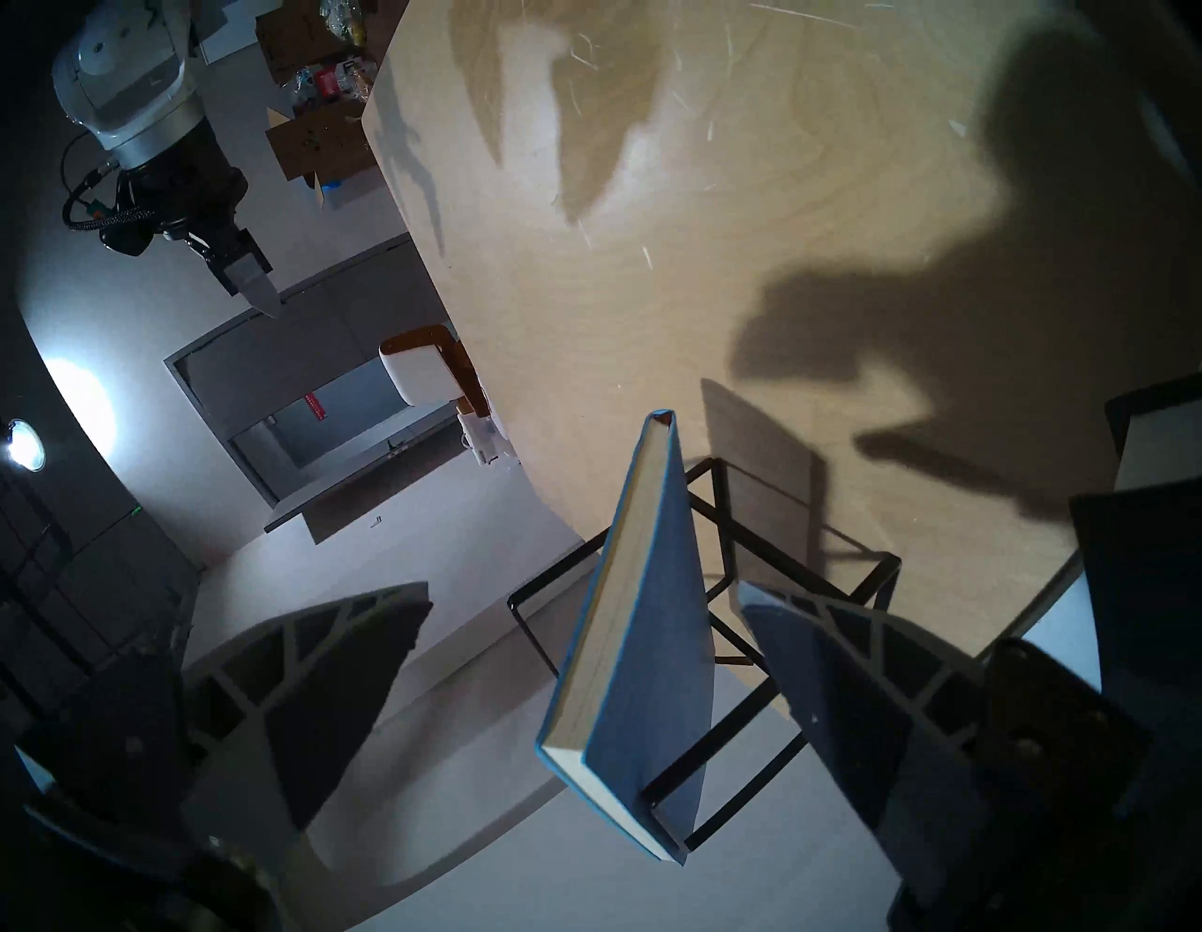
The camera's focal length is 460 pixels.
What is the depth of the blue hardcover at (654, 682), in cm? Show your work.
Actual size ≈ 13.8 cm
Opposite edges: (637, 820), (682, 459)
Apparent size = √((682 - 637)² + (820 - 459)²) = 364 px
Depth = focal length × actual size / apparent size = 460 × 13.8 / 364 = 17.4 cm
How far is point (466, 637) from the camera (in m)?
1.770
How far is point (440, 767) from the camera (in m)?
1.482
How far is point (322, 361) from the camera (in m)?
3.408
